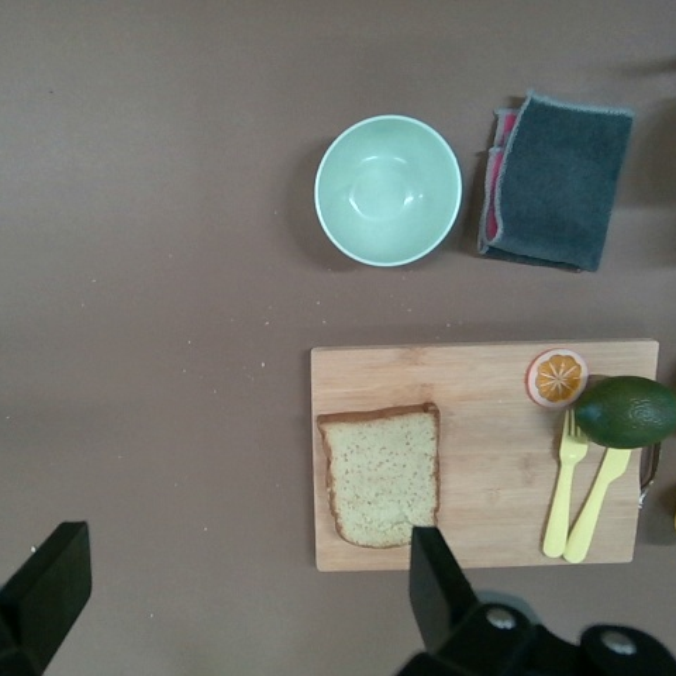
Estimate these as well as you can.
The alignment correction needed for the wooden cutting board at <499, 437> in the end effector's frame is 22cm to the right and 8cm down.
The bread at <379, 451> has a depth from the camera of 52cm.
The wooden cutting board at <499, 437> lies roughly 43cm from the fingertips.
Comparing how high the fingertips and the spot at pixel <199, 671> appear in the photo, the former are higher.
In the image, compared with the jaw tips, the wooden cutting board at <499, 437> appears higher.
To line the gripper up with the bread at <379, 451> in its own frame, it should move 10cm to the right and 9cm down.
